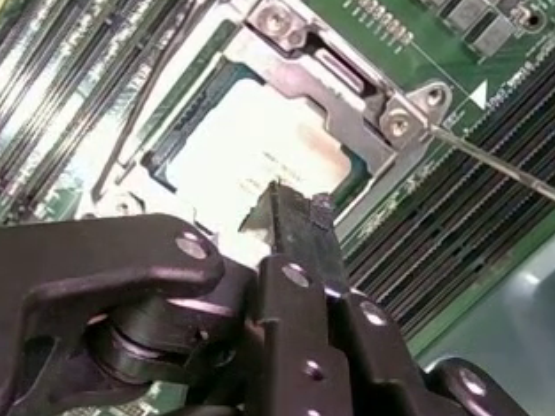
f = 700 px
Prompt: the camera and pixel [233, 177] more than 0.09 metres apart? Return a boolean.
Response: True

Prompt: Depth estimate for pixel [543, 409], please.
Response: 0.193 metres

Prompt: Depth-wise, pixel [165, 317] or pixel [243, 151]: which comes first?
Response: Pixel [165, 317]

